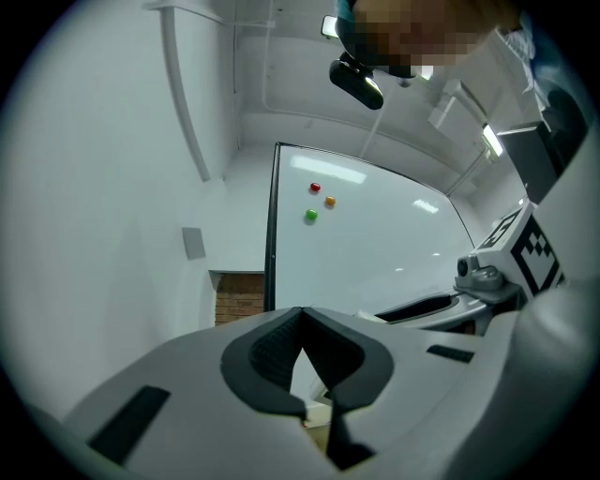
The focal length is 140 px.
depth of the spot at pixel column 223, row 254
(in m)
0.944 m
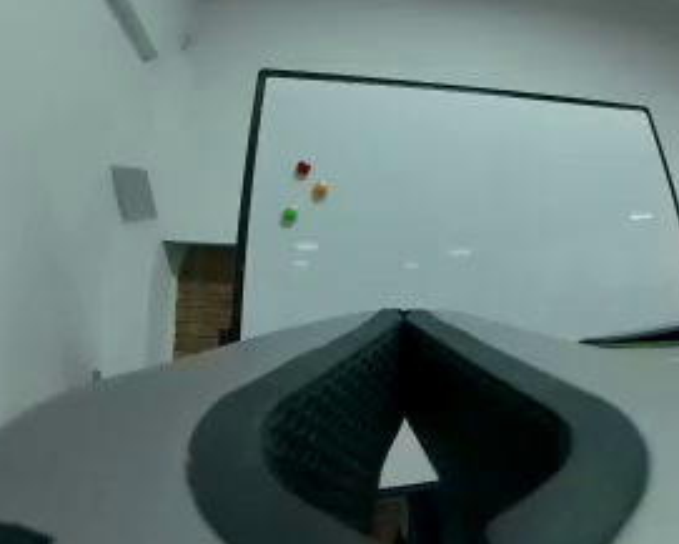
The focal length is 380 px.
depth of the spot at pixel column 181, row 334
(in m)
1.549 m
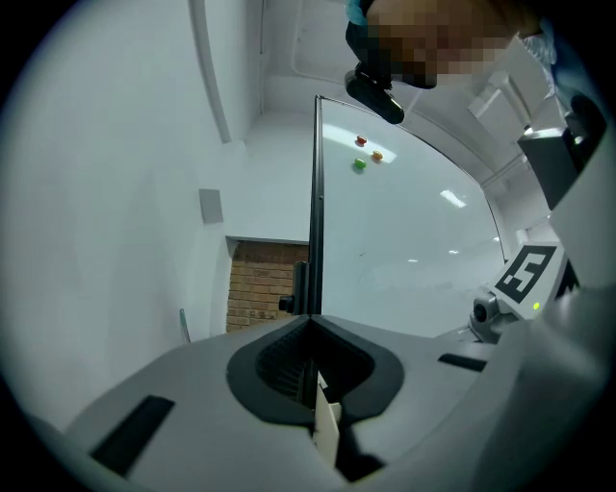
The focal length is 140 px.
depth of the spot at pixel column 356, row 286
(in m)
0.206 m
